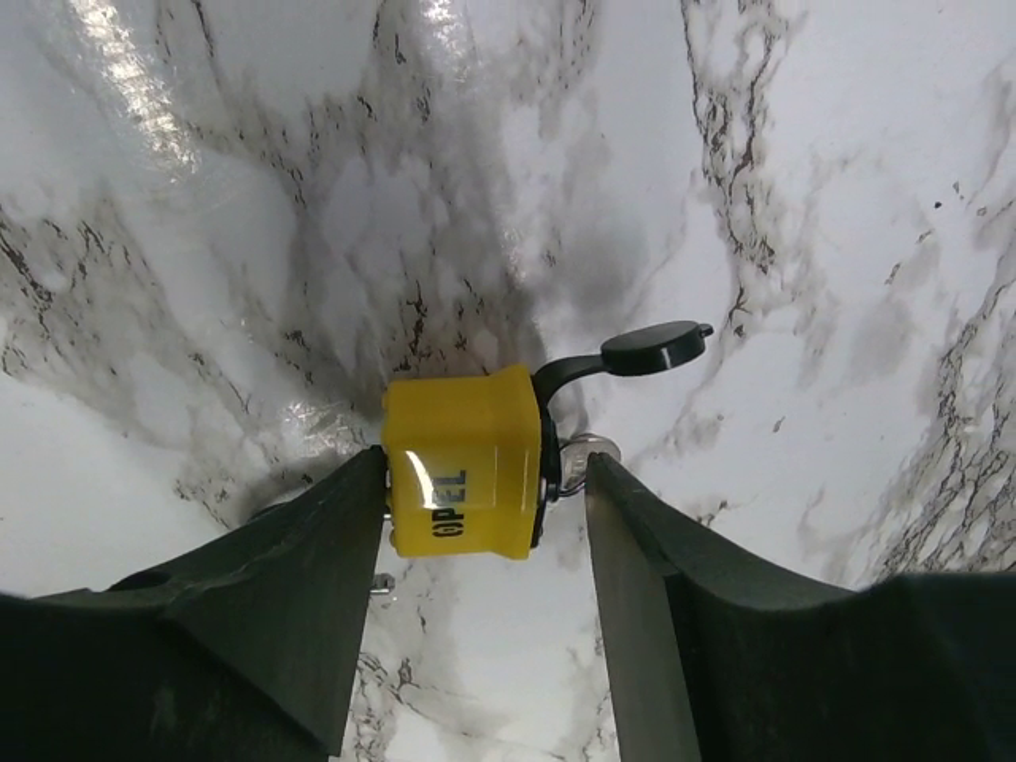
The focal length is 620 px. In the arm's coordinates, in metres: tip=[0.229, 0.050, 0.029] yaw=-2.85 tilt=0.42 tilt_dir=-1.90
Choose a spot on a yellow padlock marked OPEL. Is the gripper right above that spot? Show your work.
Yellow padlock marked OPEL: pixel (470, 443)
Where the gripper would land: (485, 466)
Gap right in the picture ≈ -0.005 m
Gap up in the picture ≈ 0.013 m
Picture right, in the arm's axes = (cos(yaw), sin(yaw)) = (cos(-2.85), sin(-2.85)) = (-0.958, -0.287)
Picture up, in the arm's axes = (-sin(yaw), cos(yaw)) = (0.287, -0.958)
Move = gap right * picture right + gap up * picture up = -0.005 * (-0.958, -0.287) + 0.013 * (0.287, -0.958) = (0.009, -0.011) m
Target = tip + move = (0.229, 0.050) + (0.009, -0.011) = (0.238, 0.039) m
Distance to move = sqrt(0.009^2 + (-0.011)^2) = 0.014 m
Lined up (within 0.02 m)? 0.014 < 0.02, so yes
